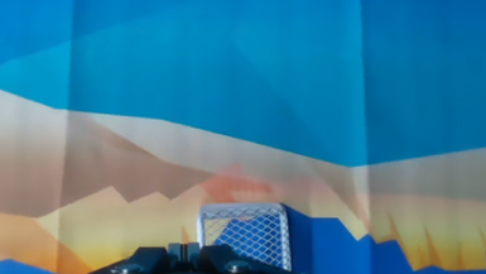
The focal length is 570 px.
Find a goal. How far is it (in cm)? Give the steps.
Pixel: (244, 232)
Edge pixels: (198, 236), (288, 236)
Span in the image = 288 - 198 = 90 px
Physical span ≈ 6.3 cm
Distance = focal length × physical span / span in the image = 570 × 6.3 / 90 = 39.9 cm
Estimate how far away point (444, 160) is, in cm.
40.8
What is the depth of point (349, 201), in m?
0.404
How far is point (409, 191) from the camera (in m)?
0.405
